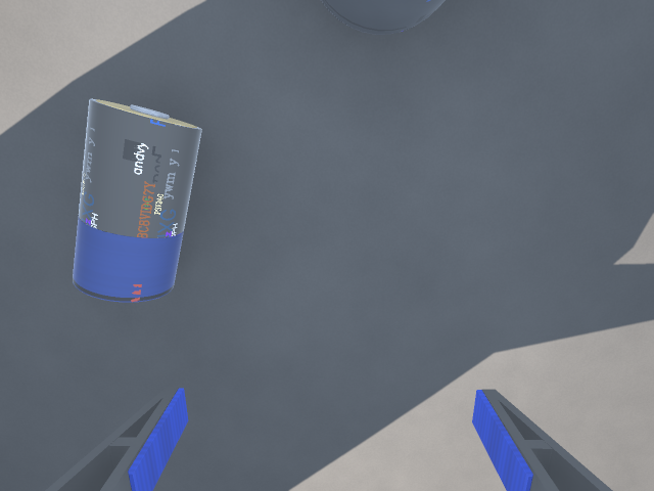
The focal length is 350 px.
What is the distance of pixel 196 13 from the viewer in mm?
122

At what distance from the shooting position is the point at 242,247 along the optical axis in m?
0.147

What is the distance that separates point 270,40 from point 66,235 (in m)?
0.111

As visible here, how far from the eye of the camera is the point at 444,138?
0.449 feet

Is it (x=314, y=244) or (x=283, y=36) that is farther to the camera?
(x=314, y=244)

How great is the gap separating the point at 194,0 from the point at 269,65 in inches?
1.25

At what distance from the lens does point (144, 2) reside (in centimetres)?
12.1

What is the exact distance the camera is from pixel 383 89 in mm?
131

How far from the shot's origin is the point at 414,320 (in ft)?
0.522

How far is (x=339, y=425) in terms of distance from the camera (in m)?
0.174

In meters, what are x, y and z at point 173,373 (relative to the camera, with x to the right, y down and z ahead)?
(-0.071, 0.059, 0.163)

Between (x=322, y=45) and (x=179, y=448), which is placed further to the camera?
(x=179, y=448)

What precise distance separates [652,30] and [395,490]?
23.1 cm

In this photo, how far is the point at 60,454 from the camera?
0.174m

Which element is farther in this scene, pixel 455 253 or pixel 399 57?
pixel 455 253

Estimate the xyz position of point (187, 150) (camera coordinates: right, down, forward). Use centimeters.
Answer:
(-4.5, -3.1, 11.4)

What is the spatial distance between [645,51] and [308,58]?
124 millimetres
